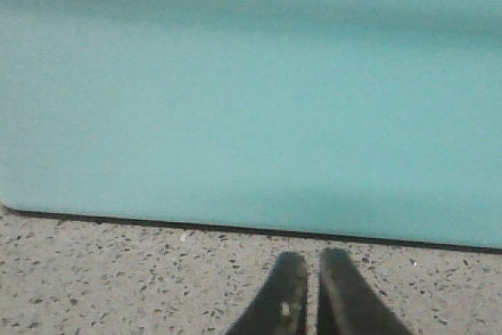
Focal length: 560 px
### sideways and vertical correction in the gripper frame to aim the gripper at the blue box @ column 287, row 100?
left: 0.3 inches / up: 1.0 inches

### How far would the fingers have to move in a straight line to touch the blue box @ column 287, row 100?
3.3 inches

